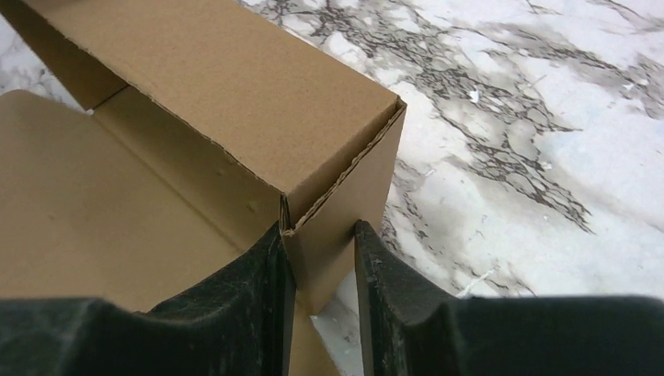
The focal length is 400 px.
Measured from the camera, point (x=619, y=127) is 0.21 metres away.
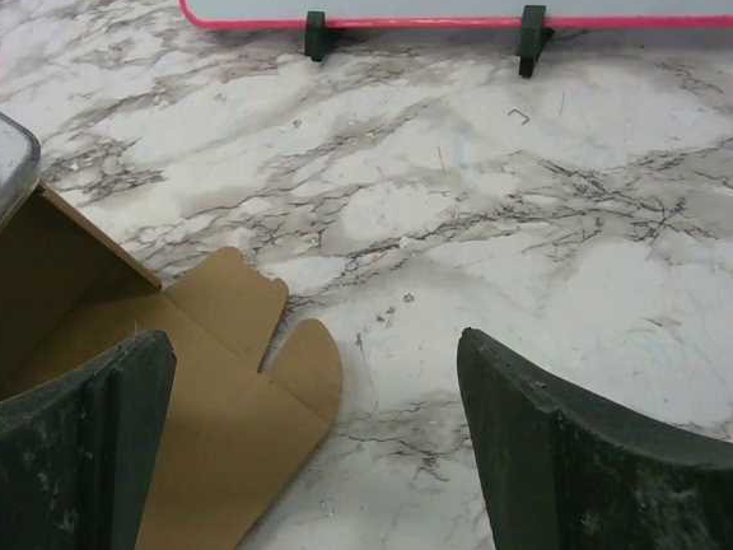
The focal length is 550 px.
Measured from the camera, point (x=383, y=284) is 0.31 metres away.
